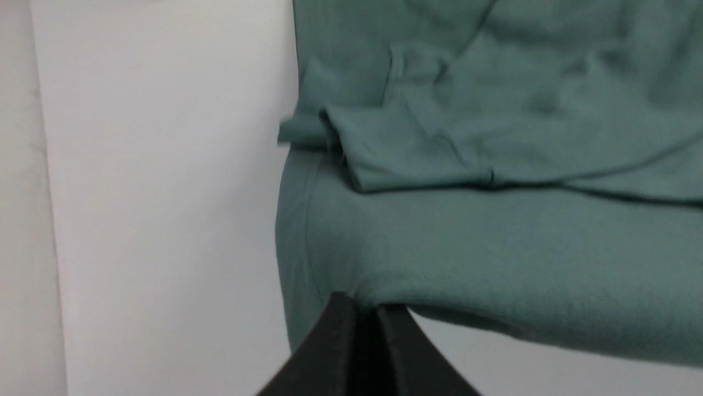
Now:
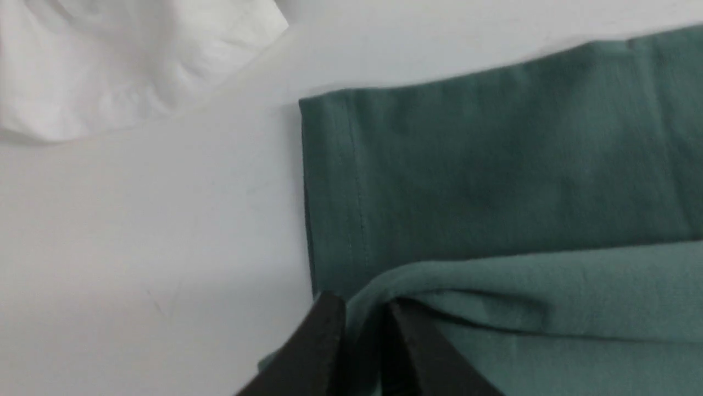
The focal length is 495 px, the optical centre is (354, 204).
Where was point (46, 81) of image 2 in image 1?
out of view
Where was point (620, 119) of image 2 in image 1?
out of view
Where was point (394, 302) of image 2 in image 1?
on the gripper
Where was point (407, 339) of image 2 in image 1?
on the gripper
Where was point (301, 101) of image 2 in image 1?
out of view
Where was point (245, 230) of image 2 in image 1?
out of view
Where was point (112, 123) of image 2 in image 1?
out of view
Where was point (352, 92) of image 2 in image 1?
out of view
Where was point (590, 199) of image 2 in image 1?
out of view
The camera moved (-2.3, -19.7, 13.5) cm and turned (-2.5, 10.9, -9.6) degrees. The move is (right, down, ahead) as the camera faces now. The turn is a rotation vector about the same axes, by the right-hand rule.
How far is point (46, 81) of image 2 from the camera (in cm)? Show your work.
Same point in image 1: out of view, so can't triangulate
Depth ≈ 23.2 cm
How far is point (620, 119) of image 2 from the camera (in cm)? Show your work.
Same point in image 1: out of view, so can't triangulate
Depth ≈ 18.4 cm
